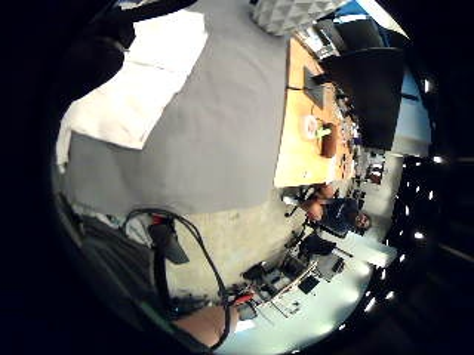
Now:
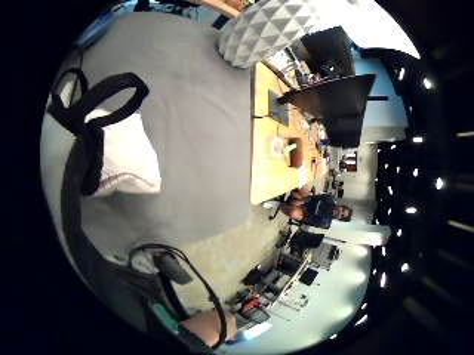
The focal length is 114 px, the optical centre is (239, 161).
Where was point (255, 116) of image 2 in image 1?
[289, 86]
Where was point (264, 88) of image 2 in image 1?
[299, 63]
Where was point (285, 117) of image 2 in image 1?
[319, 98]
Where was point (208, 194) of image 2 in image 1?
[227, 150]
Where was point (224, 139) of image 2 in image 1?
[255, 93]
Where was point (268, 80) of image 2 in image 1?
[304, 58]
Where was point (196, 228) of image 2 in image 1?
[204, 191]
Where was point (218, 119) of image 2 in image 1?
[250, 71]
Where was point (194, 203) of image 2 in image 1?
[208, 157]
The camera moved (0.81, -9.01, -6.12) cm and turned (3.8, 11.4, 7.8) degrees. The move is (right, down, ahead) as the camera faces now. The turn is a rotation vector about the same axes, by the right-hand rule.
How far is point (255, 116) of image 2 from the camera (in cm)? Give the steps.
Same point in image 1: (289, 86)
Lens distortion: too large to triangulate
Estimated depth ≈ 51.9 cm
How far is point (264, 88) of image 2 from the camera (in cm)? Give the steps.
Same point in image 1: (299, 63)
Lens distortion: too large to triangulate
Estimated depth ≈ 56.9 cm
